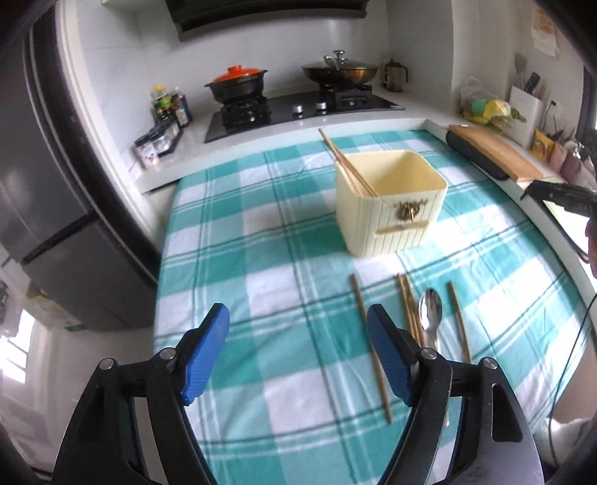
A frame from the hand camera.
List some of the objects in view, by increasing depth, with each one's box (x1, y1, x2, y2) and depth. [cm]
wooden chopstick: [350, 274, 393, 424], 25.8 cm
metal spoon: [418, 288, 443, 352], 28.4 cm
wooden chopstick: [403, 274, 426, 348], 30.2 cm
wooden chopstick: [395, 275, 422, 347], 32.1 cm
wooden chopstick: [319, 128, 379, 197], 35.3 cm
cream utensil holder: [336, 150, 447, 257], 37.9 cm
seasoning jar: [134, 133, 159, 169], 57.3 cm
black pot: [206, 70, 268, 104], 67.7 cm
seasoning jar: [164, 119, 180, 141], 74.4 cm
black gas stove: [205, 85, 404, 143], 74.7 cm
glass kettle: [383, 59, 409, 92], 89.7 cm

